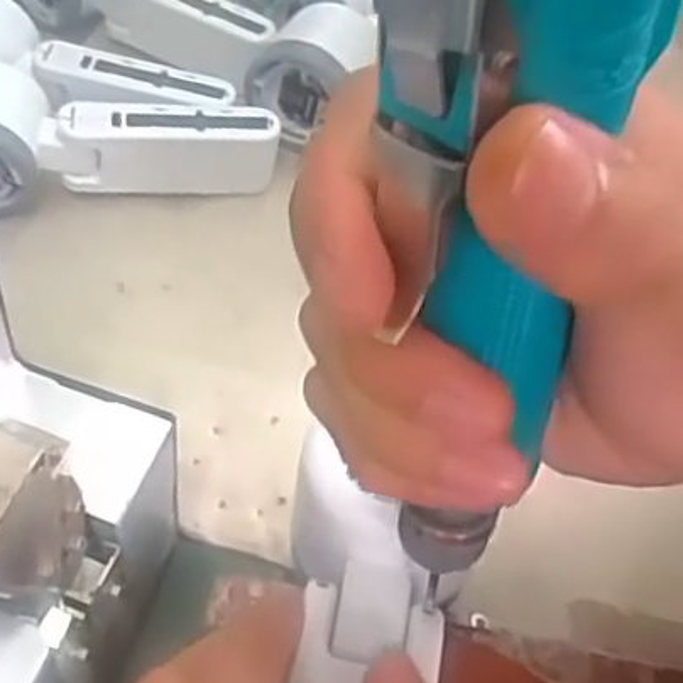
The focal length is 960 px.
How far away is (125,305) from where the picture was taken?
416 mm

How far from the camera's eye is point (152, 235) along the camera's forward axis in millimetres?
442

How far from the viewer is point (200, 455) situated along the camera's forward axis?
372 mm

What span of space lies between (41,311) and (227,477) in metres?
0.115

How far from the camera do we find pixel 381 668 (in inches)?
9.98

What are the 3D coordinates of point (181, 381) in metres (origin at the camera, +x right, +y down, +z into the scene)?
(-0.066, 0.016, 0.392)

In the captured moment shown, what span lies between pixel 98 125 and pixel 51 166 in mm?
32

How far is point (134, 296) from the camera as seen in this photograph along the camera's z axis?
1.378 ft

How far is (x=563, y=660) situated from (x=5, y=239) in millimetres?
295

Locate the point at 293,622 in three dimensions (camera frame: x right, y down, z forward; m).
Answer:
(-0.013, 0.070, 0.245)

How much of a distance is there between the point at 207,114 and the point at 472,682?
0.897ft

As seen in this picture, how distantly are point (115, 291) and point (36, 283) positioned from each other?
0.037m

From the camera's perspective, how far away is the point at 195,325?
0.410 metres

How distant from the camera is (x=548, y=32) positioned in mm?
141

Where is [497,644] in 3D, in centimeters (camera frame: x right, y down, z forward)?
(4.3, 8.7, 29.5)

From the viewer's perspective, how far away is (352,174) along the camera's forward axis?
0.171m

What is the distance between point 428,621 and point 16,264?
25.3cm

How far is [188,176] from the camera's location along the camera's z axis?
44.9cm
